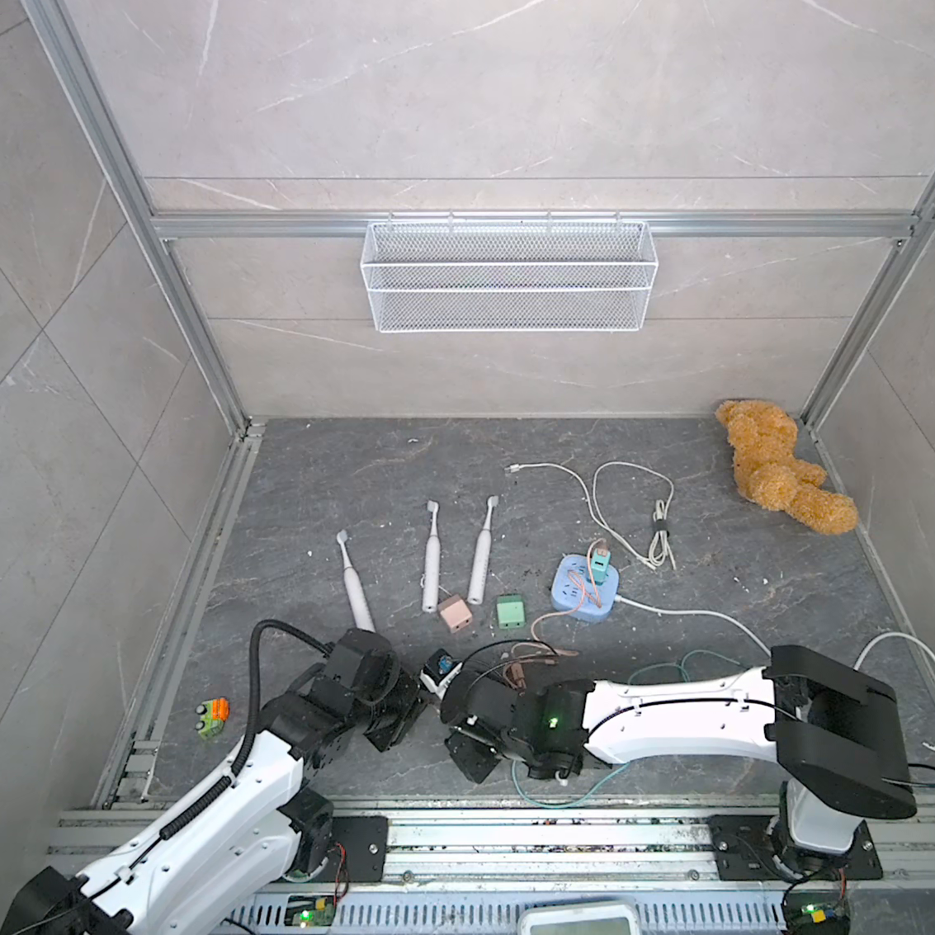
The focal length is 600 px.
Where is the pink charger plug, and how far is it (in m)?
(456, 615), 0.938 m
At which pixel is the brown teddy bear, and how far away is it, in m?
(763, 438), 1.084 m
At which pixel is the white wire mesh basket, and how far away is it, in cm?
(417, 266), 87.4 cm
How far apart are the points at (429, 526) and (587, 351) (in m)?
0.440
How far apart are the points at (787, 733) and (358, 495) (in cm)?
83.3
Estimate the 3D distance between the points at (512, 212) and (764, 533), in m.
0.693
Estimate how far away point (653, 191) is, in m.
0.913
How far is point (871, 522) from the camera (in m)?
1.119
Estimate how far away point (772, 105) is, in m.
0.823
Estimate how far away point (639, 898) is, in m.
0.723
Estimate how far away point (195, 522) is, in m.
1.122
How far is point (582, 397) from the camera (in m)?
1.229
